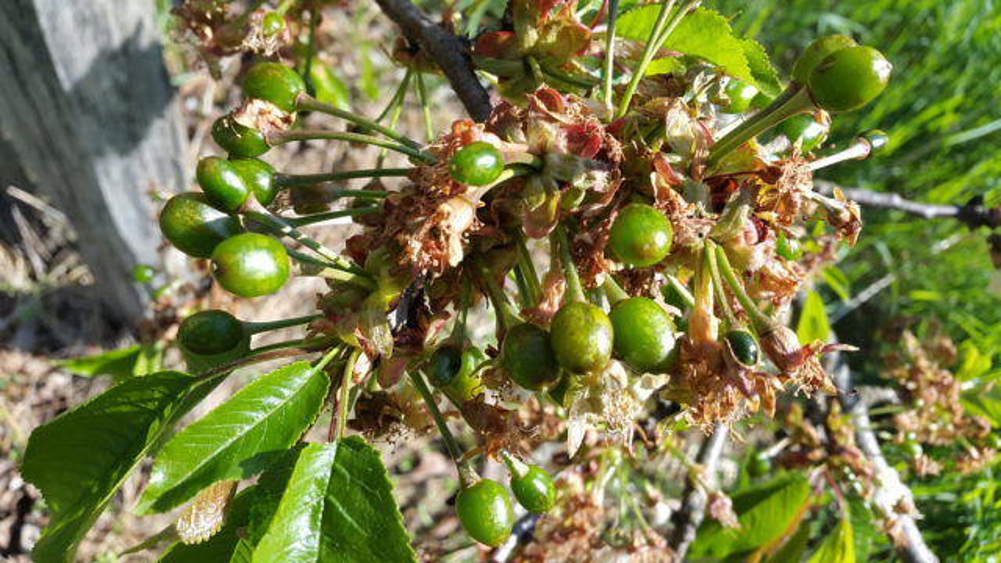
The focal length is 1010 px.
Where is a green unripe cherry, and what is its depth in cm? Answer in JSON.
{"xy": [850, 78], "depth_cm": 13.1}
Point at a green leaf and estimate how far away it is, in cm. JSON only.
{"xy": [236, 435], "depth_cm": 13.5}
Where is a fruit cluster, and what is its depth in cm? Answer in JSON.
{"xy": [573, 202], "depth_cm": 13.9}
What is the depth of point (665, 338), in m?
0.131
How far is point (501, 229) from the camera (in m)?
0.145
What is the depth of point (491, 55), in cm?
16.2
